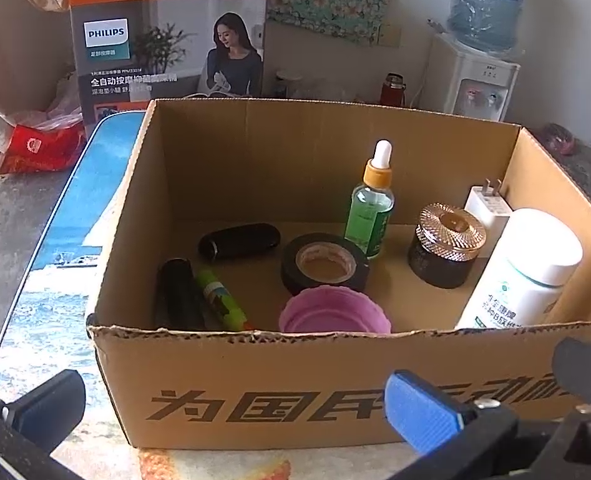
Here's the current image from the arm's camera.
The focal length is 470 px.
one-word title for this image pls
Box
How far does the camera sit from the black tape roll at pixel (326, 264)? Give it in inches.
14.3 in
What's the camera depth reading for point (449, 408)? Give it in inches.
4.1 in
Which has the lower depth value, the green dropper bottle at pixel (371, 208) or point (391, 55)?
the green dropper bottle at pixel (371, 208)
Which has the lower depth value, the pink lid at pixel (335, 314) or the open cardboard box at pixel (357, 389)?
the open cardboard box
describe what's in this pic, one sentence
An open cardboard box on a table holds assorted small items, including a roll of black tape, a green dropper bottle, a white plastic bottle and a pink scalloped cup, with gripper parts along the bottom edge.
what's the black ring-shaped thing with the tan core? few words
roll of black tape
